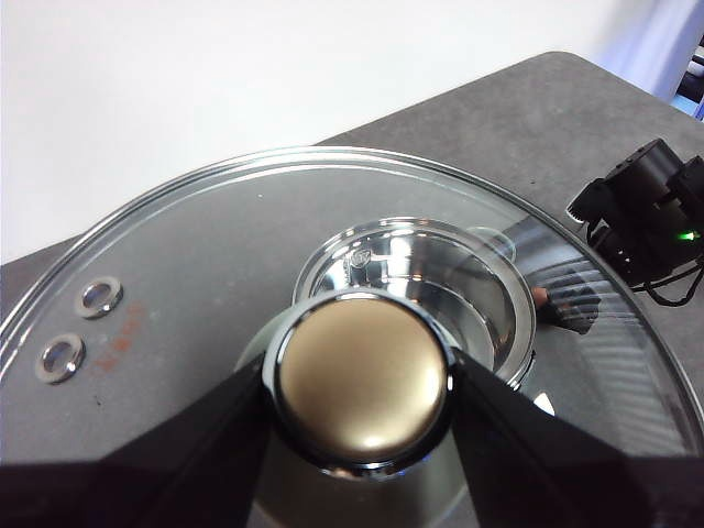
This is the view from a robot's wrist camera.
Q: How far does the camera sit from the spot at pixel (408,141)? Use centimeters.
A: The camera is 91.5 cm from the spot at pixel (408,141).
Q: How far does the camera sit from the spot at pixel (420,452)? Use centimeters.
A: The camera is 10.0 cm from the spot at pixel (420,452).
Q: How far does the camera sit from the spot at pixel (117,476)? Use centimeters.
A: The camera is 6.2 cm from the spot at pixel (117,476).
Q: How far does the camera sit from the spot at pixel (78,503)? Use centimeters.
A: The camera is 5.2 cm from the spot at pixel (78,503).
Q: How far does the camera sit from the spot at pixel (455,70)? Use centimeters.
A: The camera is 100.8 cm from the spot at pixel (455,70).
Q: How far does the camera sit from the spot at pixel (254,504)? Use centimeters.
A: The camera is 12.2 cm from the spot at pixel (254,504).
